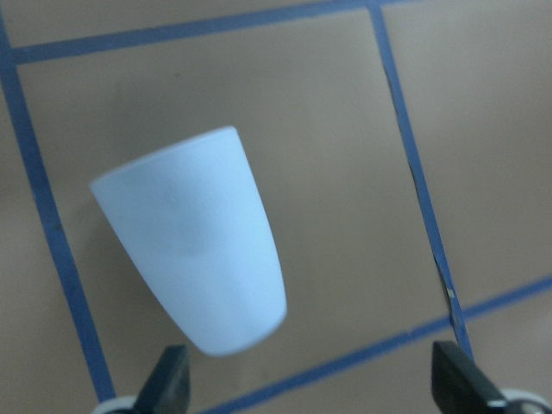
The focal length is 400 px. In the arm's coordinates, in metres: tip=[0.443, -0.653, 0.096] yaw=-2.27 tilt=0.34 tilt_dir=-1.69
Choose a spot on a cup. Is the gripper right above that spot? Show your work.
Cup: at (183, 209)
Going straight down, the gripper lands at: (267, 322)
Gap right in the picture ≈ -0.047 m
Gap up in the picture ≈ 0.061 m
Picture right, in the arm's axes = (cos(yaw), sin(yaw)) = (cos(-2.27), sin(-2.27)) = (-0.644, -0.765)
Picture up, in the arm's axes = (-sin(yaw), cos(yaw)) = (0.765, -0.644)
Move = gap right × picture right + gap up × picture up = -0.047 × (-0.644, -0.765) + 0.061 × (0.765, -0.644) = (0.077, -0.003) m
Target = tip + move = (0.443, -0.653) + (0.077, -0.003) = (0.520, -0.656) m
Length of the move = √(0.077² + (-0.003)²) = 0.077 m
Lined up (within 0.02 m)? 0.077 ≥ 0.02, so no
